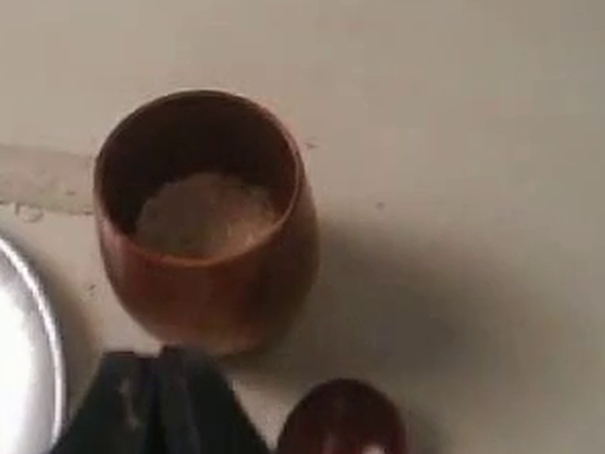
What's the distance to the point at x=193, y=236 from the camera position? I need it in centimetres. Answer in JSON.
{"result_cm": 35.3}
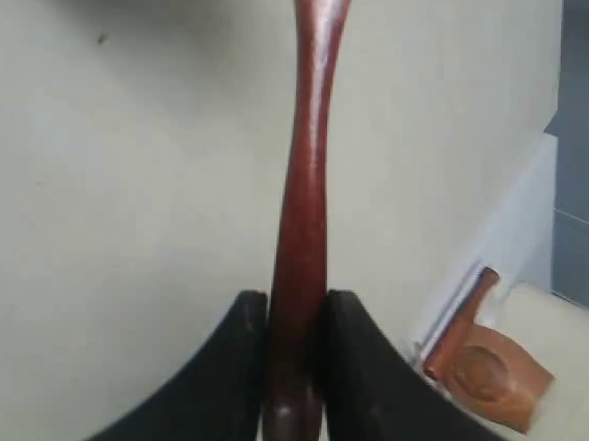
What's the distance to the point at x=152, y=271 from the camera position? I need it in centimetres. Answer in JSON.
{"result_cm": 25.9}
